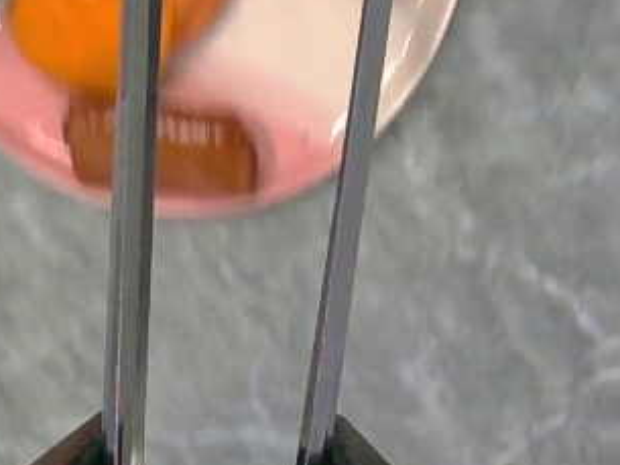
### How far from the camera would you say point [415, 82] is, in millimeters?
309 mm

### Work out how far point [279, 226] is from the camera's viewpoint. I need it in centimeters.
33.7 cm

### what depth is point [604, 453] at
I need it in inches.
14.7 in

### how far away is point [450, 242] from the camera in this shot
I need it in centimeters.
34.2 cm

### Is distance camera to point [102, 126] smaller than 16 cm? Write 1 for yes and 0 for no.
0

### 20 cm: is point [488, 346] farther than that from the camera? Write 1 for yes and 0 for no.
1

